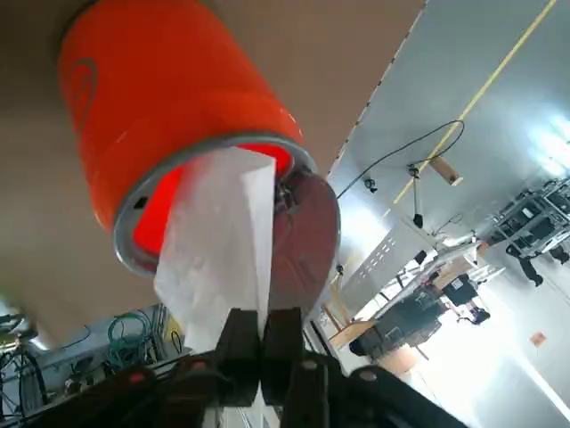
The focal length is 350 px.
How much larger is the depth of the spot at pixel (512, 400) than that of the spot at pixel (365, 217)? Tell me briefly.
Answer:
Something like 1.25 m.
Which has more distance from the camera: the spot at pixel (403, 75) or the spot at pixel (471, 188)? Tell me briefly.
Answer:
That's the spot at pixel (471, 188).
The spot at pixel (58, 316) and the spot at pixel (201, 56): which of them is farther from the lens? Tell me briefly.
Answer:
Farther: the spot at pixel (58, 316)
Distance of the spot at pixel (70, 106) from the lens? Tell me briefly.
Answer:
Somewhere near 0.28 m.
